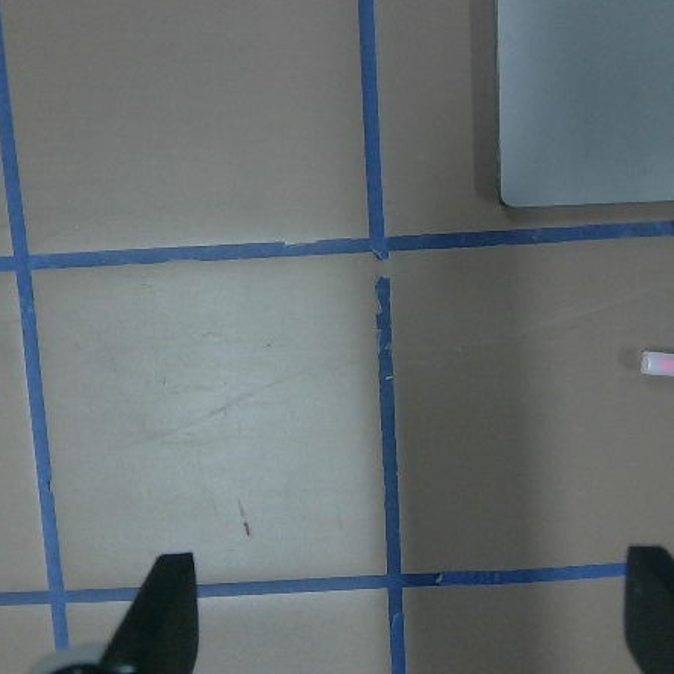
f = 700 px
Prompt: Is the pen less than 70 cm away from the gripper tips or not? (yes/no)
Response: Yes.

